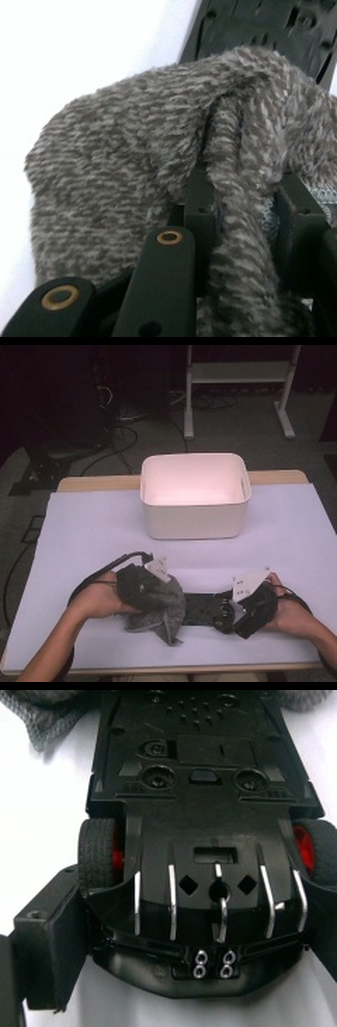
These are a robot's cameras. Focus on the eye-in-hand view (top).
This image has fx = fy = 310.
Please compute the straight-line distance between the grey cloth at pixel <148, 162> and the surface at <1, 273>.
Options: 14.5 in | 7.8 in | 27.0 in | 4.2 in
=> 4.2 in
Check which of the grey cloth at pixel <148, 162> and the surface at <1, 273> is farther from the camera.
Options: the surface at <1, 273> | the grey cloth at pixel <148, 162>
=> the surface at <1, 273>
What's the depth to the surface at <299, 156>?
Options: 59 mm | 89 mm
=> 89 mm
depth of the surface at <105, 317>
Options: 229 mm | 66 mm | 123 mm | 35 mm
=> 66 mm
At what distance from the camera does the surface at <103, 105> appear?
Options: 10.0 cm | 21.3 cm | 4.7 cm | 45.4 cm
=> 10.0 cm
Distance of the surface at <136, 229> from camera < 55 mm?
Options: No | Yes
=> No
